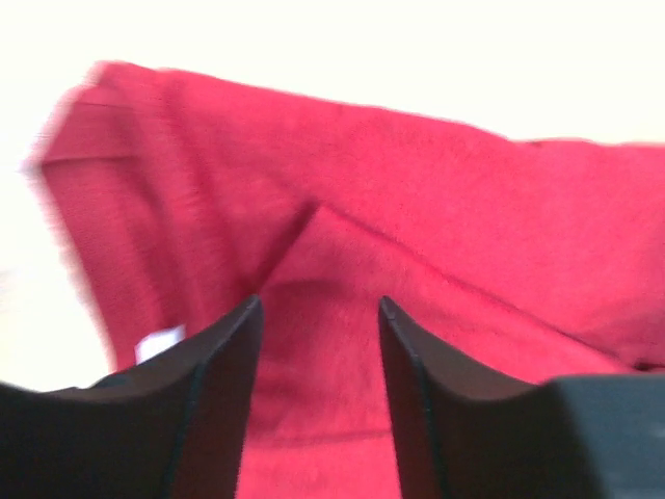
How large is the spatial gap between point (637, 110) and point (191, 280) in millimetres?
226

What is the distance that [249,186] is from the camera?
0.523 feet

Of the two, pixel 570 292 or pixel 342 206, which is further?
pixel 570 292

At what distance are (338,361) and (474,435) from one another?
0.133m

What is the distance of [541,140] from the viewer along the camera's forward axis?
190 mm

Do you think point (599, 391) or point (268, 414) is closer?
point (599, 391)

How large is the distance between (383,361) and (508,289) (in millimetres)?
90

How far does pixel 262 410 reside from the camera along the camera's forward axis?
0.181 metres

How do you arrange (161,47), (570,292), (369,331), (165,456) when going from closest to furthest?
1. (165,456)
2. (161,47)
3. (369,331)
4. (570,292)

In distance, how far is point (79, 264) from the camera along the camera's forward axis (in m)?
0.154

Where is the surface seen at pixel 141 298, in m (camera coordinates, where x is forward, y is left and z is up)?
(0.162, 0.077, -0.018)

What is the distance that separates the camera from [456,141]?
0.572 ft

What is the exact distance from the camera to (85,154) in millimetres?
147

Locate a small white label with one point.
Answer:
(157, 343)

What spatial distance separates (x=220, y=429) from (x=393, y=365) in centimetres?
4.8

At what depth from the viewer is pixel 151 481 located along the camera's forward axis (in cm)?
6.7

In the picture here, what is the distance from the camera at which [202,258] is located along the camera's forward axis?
16.1 cm

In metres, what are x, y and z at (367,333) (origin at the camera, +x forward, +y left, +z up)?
(0.180, -0.014, -0.035)
